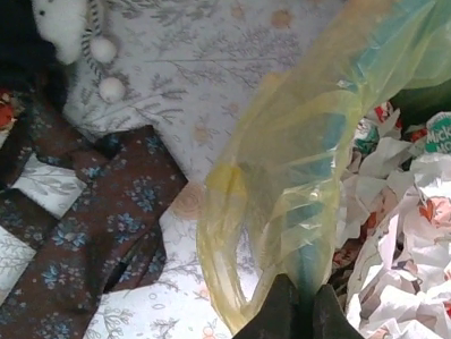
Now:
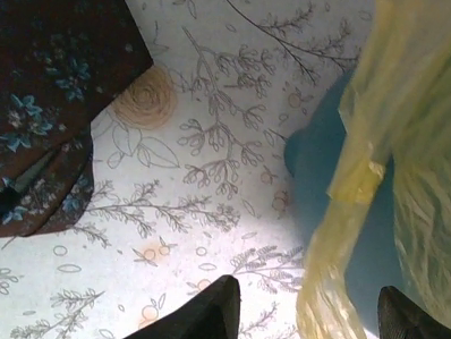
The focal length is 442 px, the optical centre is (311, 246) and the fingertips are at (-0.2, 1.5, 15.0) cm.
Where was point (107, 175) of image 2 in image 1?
[173, 249]
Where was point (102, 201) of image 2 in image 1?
[172, 264]
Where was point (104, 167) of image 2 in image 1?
[172, 244]
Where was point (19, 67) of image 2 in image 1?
[120, 200]
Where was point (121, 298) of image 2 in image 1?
[190, 323]
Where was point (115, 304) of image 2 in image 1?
[186, 326]
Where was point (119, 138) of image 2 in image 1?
[178, 227]
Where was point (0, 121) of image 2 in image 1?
[114, 229]
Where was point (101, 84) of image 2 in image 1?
[161, 199]
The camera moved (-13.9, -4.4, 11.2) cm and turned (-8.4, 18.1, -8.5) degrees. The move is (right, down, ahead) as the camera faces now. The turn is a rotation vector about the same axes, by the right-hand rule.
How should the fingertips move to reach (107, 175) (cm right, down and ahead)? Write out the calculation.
In image 1: (173, 249)
Lens distortion: small
Corrected for the turn = (173, 249) rotated by (8.4, -18.1, 8.5) degrees = (0, 142)
Disparity in x = 0 - 107 = -107 px
Pixels from centre = 0 - 311 = -311 px
Depth = (focal length × move right - pixels from centre × move ahead) / disparity = (442 × (-13.9) - (-311) × 11.2) / (-107) = (-6143.8 - (-3483.2)) / (-107) = -2660.6 / (-107) = 24.9 cm
Right of the camera = (x - centre x) × depth / focal length = (107 - 311) × 24.9 / 442 = -11.5 cm
Down from the camera = (y - centre y) × depth / focal length = (175 - 246) × 24.9 / 442 = -4.0 cm
Offset = (right, down, depth) - fingertips = (-11.5, -4.0, 24.9) - (-0.2, 1.5, 15.0) = (-11.3, -5.5, 9.9) cm
Between the fingers? no
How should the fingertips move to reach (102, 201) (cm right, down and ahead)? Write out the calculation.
In image 1: (172, 264)
Lens distortion: small
Corrected for the turn = (172, 264) rotated by (8.4, -18.1, 8.5) degrees = (-3, 160)
Disparity in x = -3 - 102 = -105 px
Pixels from centre = -3 - 311 = -314 px
Depth = (focal length × move right - pixels from centre × move ahead) / disparity = (442 × (-13.9) - (-314) × 11.2) / (-105) = (-6143.8 - (-3516.8)) / (-105) = -2627 / (-105) = 25.0 cm
Right of the camera = (x - centre x) × depth / focal length = (102 - 311) × 25.0 / 442 = -11.8 cm
Down from the camera = (y - centre y) × depth / focal length = (201 - 246) × 25.0 / 442 = -2.5 cm
Offset = (right, down, depth) - fingertips = (-11.8, -2.5, 25.0) - (-0.2, 1.5, 15.0) = (-11.6, -4.0, 10.0) cm
Between the fingers? no
